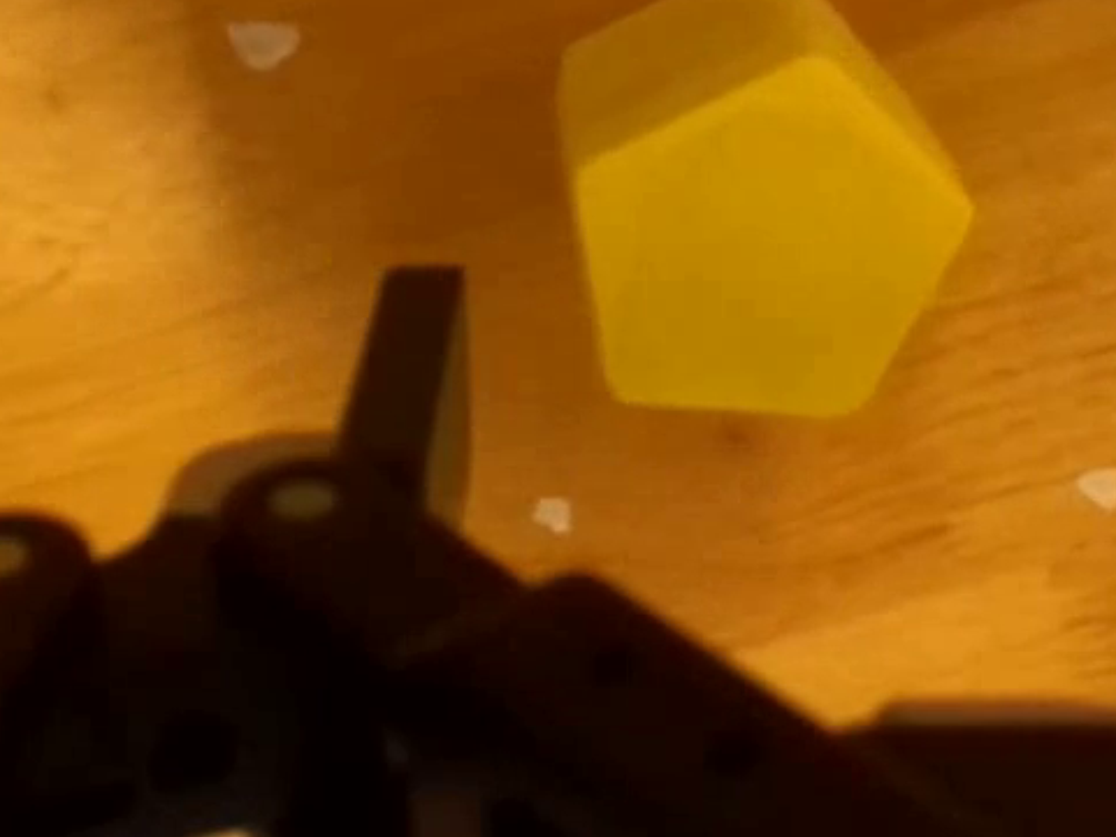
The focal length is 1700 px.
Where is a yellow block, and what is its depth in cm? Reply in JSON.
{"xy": [771, 249], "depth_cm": 17.2}
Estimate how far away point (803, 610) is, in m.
0.226
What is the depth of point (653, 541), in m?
0.220
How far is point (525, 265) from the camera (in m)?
0.205
